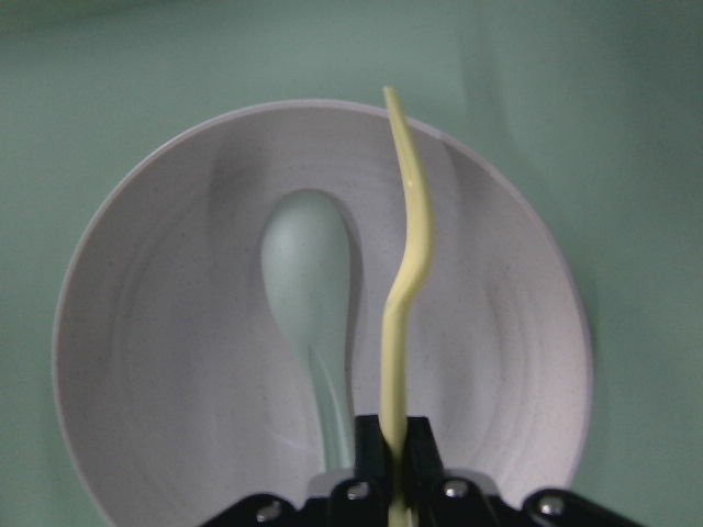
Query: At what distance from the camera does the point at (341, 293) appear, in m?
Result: The camera is 0.192 meters from the point at (341, 293).
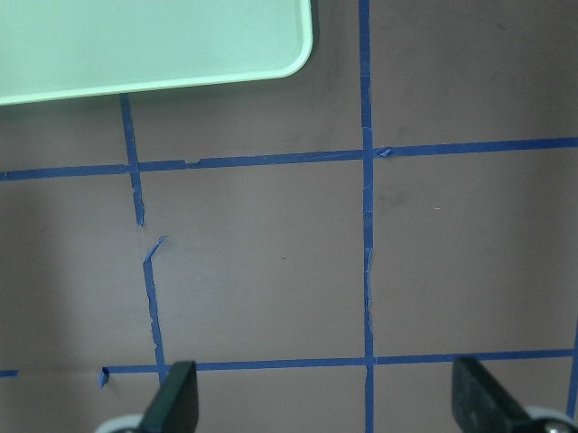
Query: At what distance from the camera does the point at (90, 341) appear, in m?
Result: The camera is 0.487 meters from the point at (90, 341).
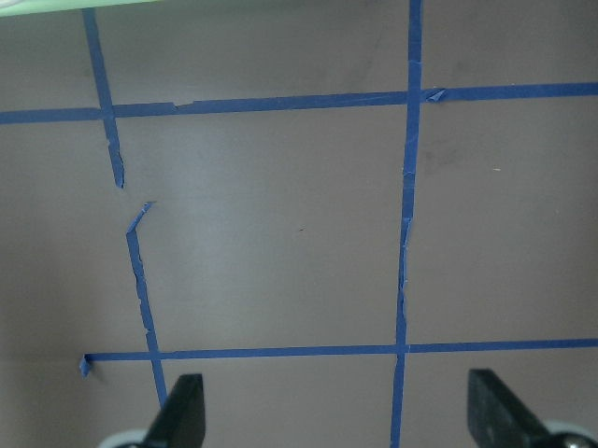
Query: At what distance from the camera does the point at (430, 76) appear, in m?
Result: The camera is 0.334 meters from the point at (430, 76).
